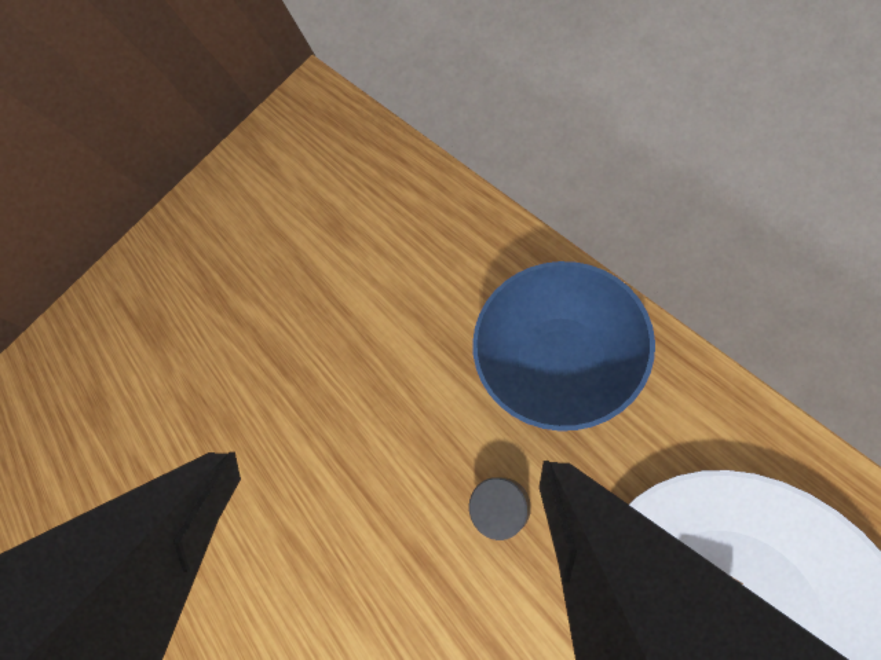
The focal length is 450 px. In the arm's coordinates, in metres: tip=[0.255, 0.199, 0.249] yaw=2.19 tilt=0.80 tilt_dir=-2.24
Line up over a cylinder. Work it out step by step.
Cylinder: pixel (499, 508)
Where the gripper would land if it went straight down: (508, 475)
Error right in the image ≈ -0.003 m
Error up in the image ≈ -0.020 m
Image right, in the arm's axes = (cos(yaw), sin(yaw)) = (cos(2.19), sin(2.19)) = (-0.580, 0.814)
Image up, in the arm's axes = (-sin(yaw), cos(yaw)) = (-0.814, -0.580)
Move = error right × image right + error up × image up = -0.003 × (-0.580, 0.814) + (-0.020) × (-0.814, -0.580) = (0.018, 0.009) m
Target = tip + move = (0.255, 0.199) + (0.018, 0.009) = (0.273, 0.208) m
Length of the move = √(0.018² + 0.009²) = 0.02012 m
Already lined up (within 0.02 m)? 0.02012 ≥ 0.02, so no
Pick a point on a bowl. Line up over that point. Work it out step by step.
Bowl: pixel (563, 345)
Where the gripper would land if it went straight down: (508, 475)
Error right in the image ≈ 0.042 m
Error up in the image ≈ 0.092 m
Image right, in the arm's axes = (cos(yaw), sin(yaw)) = (cos(2.19), sin(2.19)) = (-0.580, 0.814)
Image up, in the arm's axes = (-sin(yaw), cos(yaw)) = (-0.814, -0.580)
Move = error right × image right + error up × image up = 0.042 × (-0.580, 0.814) + 0.092 × (-0.814, -0.580) = (-0.099, -0.019) m
Target = tip + move = (0.255, 0.199) + (-0.099, -0.019) = (0.156, 0.180) m
Length of the move = √((-0.099)² + (-0.019)²) = 0.101 m
Already lined up (within 0.02 m)? 0.101 ≥ 0.02, so no
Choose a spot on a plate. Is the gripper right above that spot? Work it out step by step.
Plate: pixel (779, 550)
Where the gripper would land if it went straight down: (508, 475)
Error right in the image ≈ 0.156 m
Error up in the image ≈ -0.038 m
Image right, in the arm's axes = (cos(yaw), sin(yaw)) = (cos(2.19), sin(2.19)) = (-0.580, 0.814)
Image up, in the arm's axes = (-sin(yaw), cos(yaw)) = (-0.814, -0.580)
Move = error right × image right + error up × image up = 0.156 × (-0.580, 0.814) + (-0.038) × (-0.814, -0.580) = (-0.060, 0.149) m
Target = tip + move = (0.255, 0.199) + (-0.060, 0.149) = (0.195, 0.348) m
Length of the move = √((-0.060)² + 0.149²) = 0.161 m
Lined up (within 0.02 m)? 0.161 ≥ 0.02, so no
